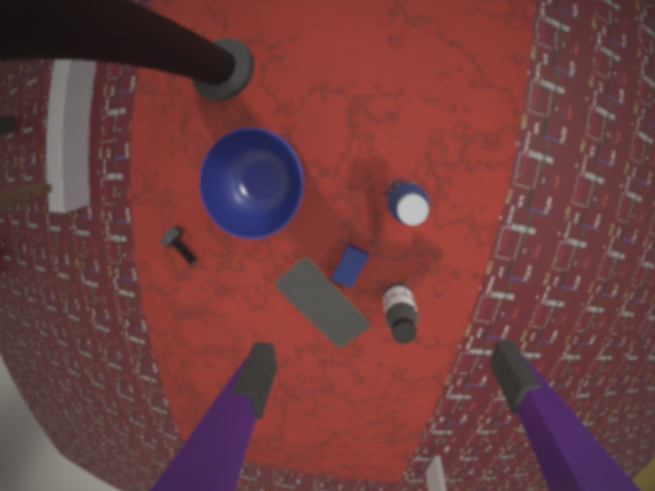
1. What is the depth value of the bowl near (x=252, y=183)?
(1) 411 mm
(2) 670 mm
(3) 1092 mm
1
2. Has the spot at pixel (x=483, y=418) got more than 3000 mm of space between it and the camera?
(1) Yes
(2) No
2
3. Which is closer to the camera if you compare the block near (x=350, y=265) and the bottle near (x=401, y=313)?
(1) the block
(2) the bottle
2
